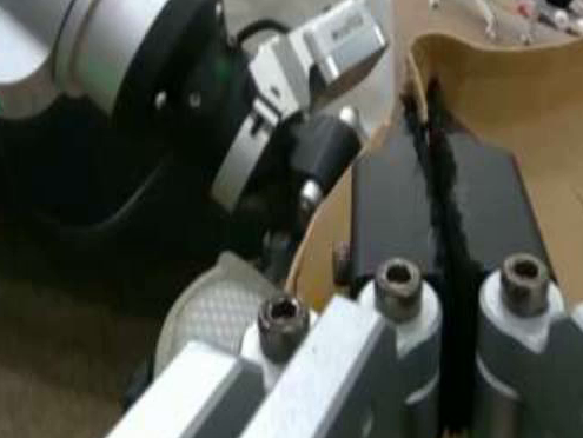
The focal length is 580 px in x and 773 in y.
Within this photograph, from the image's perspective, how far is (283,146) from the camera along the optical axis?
0.817 ft

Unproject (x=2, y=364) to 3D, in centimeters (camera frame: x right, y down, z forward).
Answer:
(-32.8, 12.3, 73.1)

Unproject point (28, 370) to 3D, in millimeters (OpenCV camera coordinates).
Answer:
(-301, 129, 734)

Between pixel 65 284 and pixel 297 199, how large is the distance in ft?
2.164

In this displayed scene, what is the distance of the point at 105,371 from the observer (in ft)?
2.489

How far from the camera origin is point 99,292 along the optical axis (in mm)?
837

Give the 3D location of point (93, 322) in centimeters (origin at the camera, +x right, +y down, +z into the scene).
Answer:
(-25.2, 9.7, 80.2)

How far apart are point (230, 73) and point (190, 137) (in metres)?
0.026

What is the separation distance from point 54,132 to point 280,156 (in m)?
0.420

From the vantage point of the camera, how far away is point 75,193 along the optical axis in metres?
0.630

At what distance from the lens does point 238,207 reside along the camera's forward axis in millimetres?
263

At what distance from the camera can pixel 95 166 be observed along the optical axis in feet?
2.010

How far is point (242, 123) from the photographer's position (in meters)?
0.248

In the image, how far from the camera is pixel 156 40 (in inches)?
9.34

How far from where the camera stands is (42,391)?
72.0cm
